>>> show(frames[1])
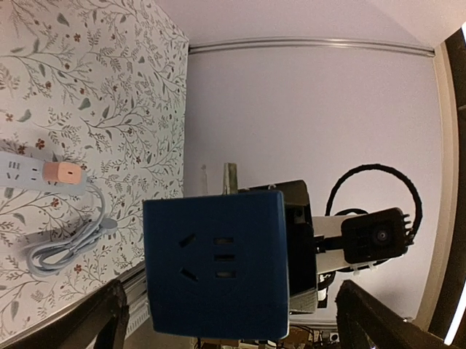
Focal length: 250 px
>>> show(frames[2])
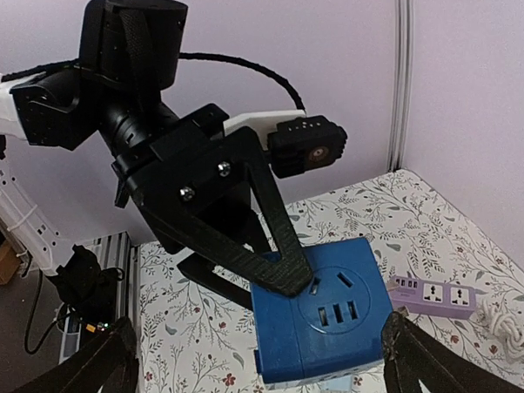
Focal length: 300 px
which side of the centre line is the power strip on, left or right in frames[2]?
right

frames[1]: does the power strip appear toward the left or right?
left

